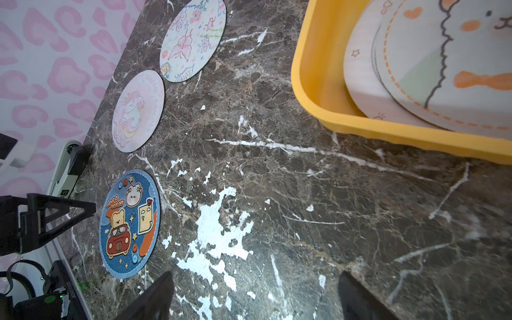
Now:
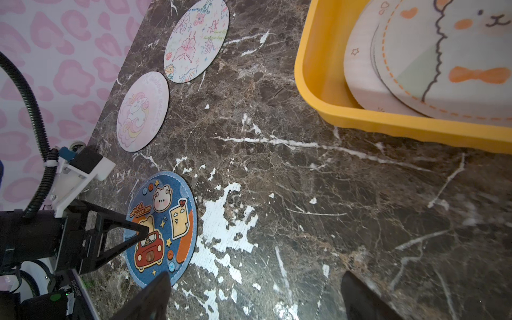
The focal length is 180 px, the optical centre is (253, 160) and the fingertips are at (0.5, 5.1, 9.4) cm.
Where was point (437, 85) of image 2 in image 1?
[441, 91]
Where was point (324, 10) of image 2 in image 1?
[323, 10]
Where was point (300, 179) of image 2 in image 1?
[297, 185]
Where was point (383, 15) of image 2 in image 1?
[385, 15]
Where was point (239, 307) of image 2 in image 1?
[233, 315]
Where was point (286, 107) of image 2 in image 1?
[284, 110]
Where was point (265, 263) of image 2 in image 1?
[260, 271]
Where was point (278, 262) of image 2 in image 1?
[273, 271]
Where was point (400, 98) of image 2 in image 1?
[402, 103]
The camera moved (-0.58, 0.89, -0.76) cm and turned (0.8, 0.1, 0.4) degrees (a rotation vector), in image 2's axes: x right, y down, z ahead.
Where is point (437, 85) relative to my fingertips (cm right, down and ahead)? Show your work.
Match in image 1: (441, 91)
Lens distortion: small
Corrected for the turn = (441, 91) rotated by (-0.8, -0.1, -0.4) degrees = (439, 93)
Parallax in y = 93 - 85 = 8 px, too small to triangulate
Estimated depth ≈ 16.3 cm
Right of the camera ≈ 16.8 cm
Down from the camera ≈ -6.3 cm
Offset = (right, down, depth) - fingertips = (16.8, -6.3, 16.3) - (0.5, 5.1, 9.4) = (16.3, -11.4, 6.9) cm
Between the fingers? no
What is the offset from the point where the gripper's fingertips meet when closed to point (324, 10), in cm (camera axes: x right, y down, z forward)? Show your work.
Match in image 1: (323, 10)
Lens distortion: small
Corrected for the turn = (323, 10) rotated by (-0.8, -0.1, -0.4) degrees = (321, 14)
Parallax in y = 14 - 10 = 4 px, too small to triangulate
Estimated depth ≈ 19.3 cm
Right of the camera ≈ 7.7 cm
Down from the camera ≈ -15.0 cm
Offset = (right, down, depth) - fingertips = (7.7, -15.0, 19.3) - (0.5, 5.1, 9.4) = (7.2, -20.1, 9.9) cm
Between the fingers? no
